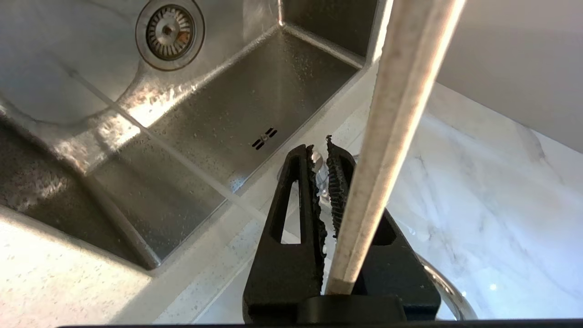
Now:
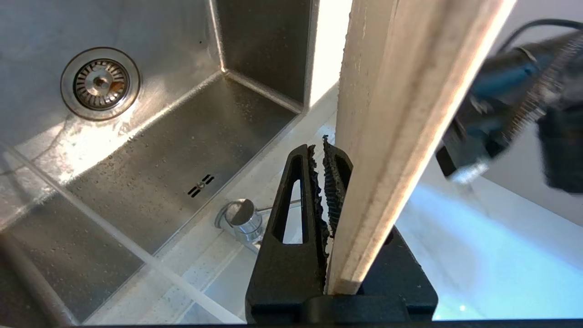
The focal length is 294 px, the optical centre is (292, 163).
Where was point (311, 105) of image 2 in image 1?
[375, 59]
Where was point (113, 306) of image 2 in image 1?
[189, 248]
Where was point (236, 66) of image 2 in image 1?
[295, 19]
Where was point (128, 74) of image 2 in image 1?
[194, 22]
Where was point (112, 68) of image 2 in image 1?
[180, 16]
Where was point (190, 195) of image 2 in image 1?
[255, 147]
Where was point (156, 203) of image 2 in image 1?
[222, 154]
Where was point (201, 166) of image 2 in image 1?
[263, 119]
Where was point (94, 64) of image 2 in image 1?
[165, 11]
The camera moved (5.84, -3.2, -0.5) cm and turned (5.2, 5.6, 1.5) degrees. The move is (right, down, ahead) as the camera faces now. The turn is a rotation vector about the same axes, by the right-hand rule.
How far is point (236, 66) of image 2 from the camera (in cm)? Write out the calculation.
In image 1: (295, 19)
Lens distortion: small
Corrected for the turn = (295, 19) rotated by (-5.2, -5.6, -1.5) degrees = (263, 51)
Parallax in x = 263 - 236 = 27 px
Pixels from centre = 263 - 292 = -29 px
Depth = (focal length * move right - pixels from centre * move ahead) / parallax = (294 * 5.84 - (-29) * (-0.5)) / 27 = (1716.96 - 14.5) / 27 = 1702.46 / 27 = 63.1 cm
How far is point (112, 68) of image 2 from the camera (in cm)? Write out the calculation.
In image 1: (180, 16)
Lens distortion: small
Corrected for the turn = (180, 16) rotated by (-5.2, -5.6, -1.5) degrees = (148, 46)
Parallax in x = 148 - 112 = 36 px
Pixels from centre = 148 - 292 = -144 px
Depth = (focal length * move right - pixels from centre * move ahead) / parallax = (294 * 5.84 - (-144) * (-0.5)) / 36 = (1716.96 - 72) / 36 = 1644.96 / 36 = 45.7 cm
